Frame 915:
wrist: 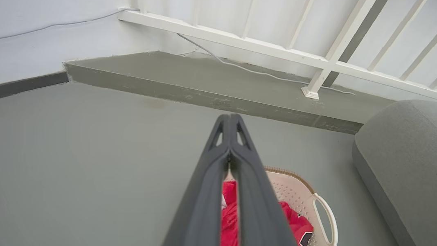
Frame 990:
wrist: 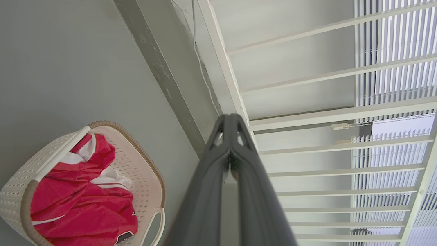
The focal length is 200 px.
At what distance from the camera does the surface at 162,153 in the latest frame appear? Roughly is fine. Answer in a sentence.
Its depth is about 75 cm.

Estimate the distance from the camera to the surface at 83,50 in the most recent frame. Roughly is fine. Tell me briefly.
Close to 50 cm.

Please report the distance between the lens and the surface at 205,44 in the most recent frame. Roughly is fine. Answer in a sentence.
I'd estimate 101 cm.

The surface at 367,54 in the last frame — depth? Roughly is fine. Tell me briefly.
Around 74 cm.

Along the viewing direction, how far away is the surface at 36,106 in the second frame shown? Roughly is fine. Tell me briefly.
39 cm or so.

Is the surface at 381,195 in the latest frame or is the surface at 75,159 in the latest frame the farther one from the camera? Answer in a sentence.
The farther one is the surface at 381,195 in the latest frame.

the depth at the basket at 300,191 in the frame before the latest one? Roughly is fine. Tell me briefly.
Somewhere near 49 cm.

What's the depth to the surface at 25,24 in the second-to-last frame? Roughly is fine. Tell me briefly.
Somewhere near 54 cm.

